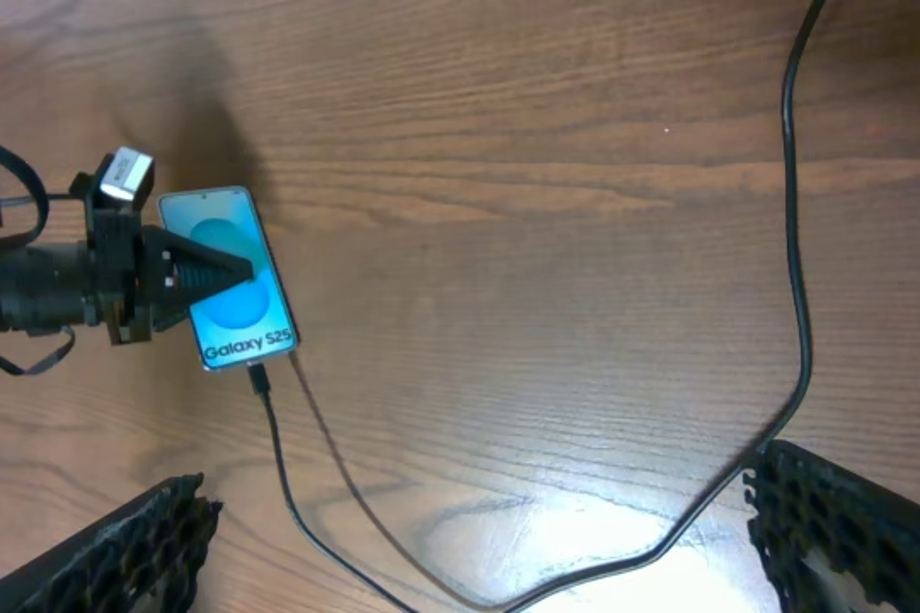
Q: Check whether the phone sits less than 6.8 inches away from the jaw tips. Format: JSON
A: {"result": false}
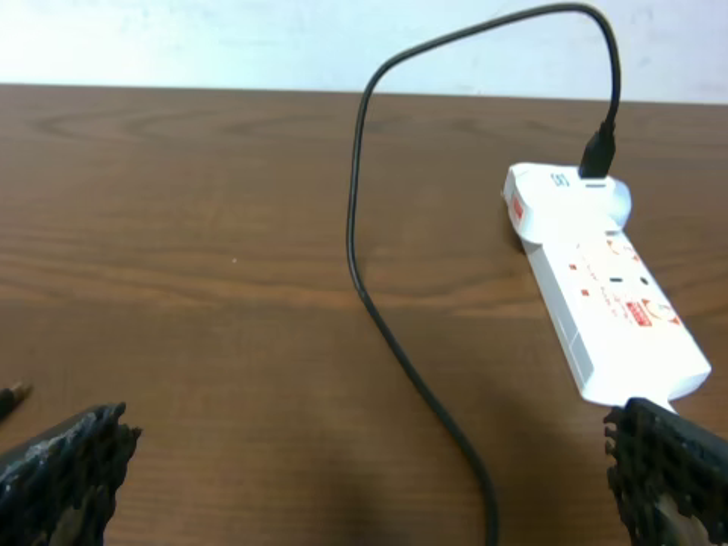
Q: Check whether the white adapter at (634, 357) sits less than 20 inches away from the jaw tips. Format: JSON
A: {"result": true}
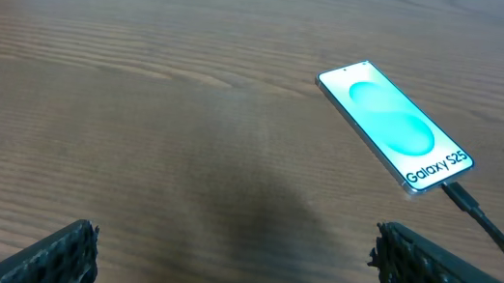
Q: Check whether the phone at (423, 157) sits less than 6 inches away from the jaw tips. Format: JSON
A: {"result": false}
